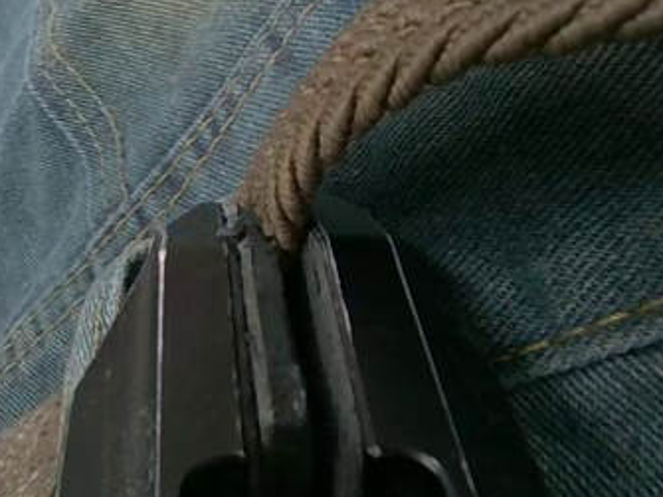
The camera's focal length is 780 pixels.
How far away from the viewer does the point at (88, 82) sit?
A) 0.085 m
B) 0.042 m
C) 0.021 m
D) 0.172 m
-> D) 0.172 m
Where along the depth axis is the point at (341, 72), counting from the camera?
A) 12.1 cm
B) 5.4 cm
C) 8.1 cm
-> C) 8.1 cm
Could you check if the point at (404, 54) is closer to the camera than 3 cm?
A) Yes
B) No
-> B) No
